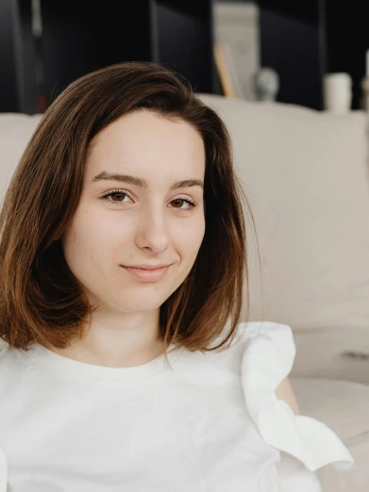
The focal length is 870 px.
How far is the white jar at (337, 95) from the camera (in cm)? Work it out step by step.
Endpoints: (337, 72), (337, 113)
Actual size ≈ 15.3 cm
Size in pixels = 113 − 72 = 41 px
Distance = focal length × actual size / size in pixels = 870 × 15.3 / 41 = 324.7 cm
